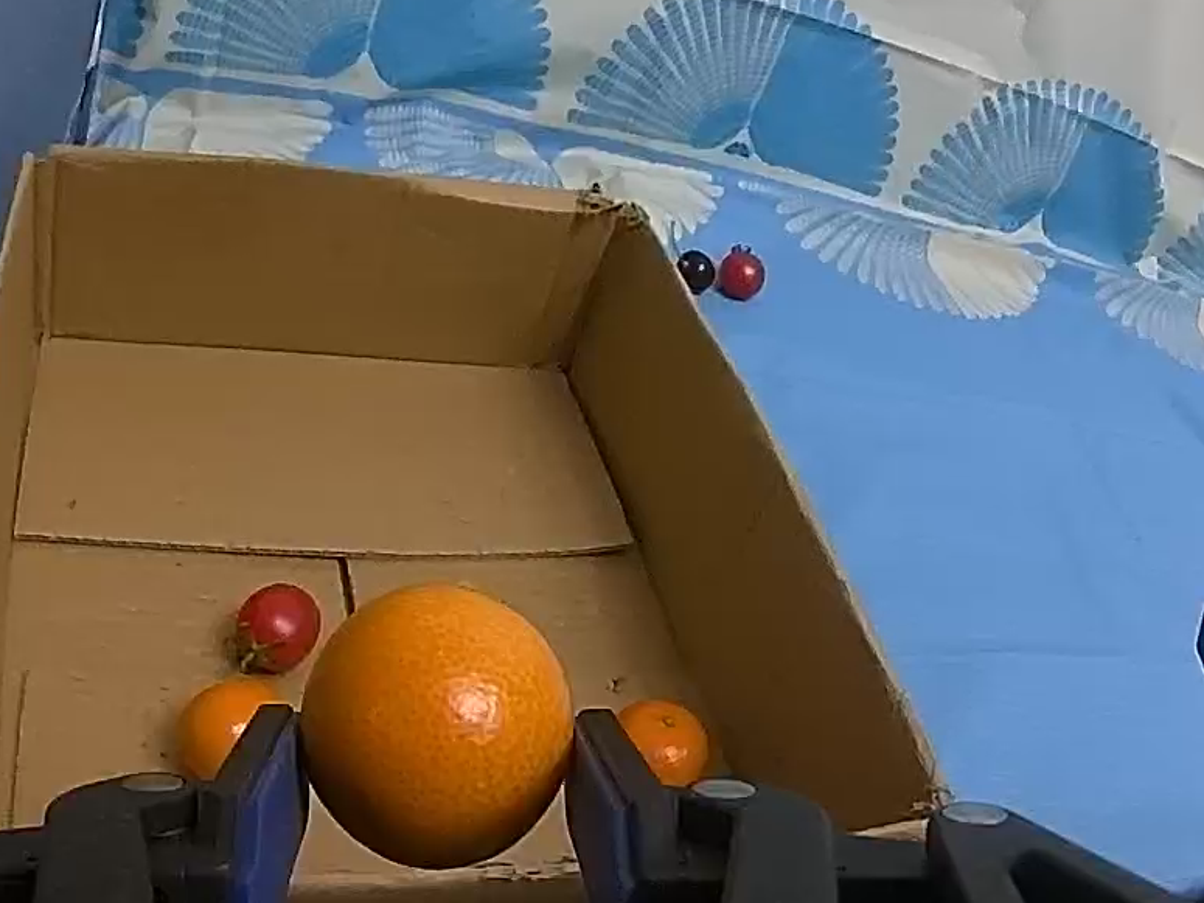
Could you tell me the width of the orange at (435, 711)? approximately 1.3 inches
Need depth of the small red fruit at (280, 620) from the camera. approximately 16.4 inches
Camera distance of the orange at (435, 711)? approximately 5.2 inches
